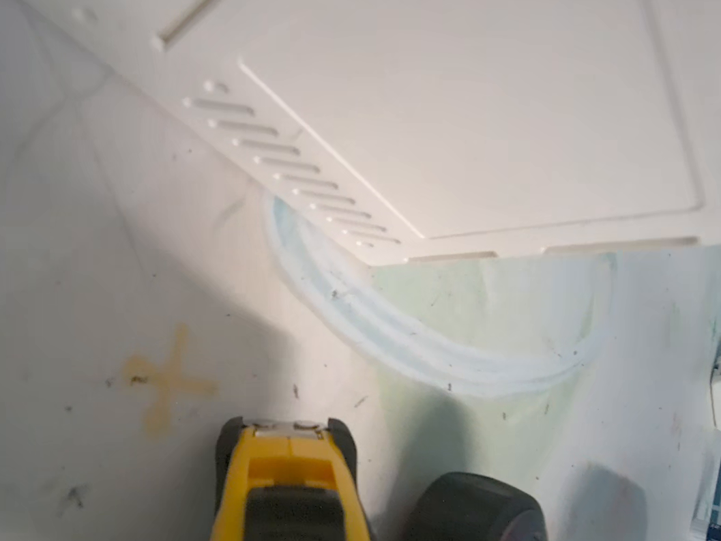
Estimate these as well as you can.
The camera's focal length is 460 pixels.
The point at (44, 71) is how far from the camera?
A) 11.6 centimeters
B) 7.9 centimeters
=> B)
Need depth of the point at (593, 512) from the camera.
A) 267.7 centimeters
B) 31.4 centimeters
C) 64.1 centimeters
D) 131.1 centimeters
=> B)
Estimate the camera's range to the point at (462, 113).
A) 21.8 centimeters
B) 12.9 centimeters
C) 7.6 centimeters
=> C)
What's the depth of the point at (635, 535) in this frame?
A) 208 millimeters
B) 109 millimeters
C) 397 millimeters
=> C)
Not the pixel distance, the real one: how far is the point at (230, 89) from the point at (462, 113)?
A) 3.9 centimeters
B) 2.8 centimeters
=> A)
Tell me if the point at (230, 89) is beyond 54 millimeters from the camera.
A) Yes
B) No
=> A)
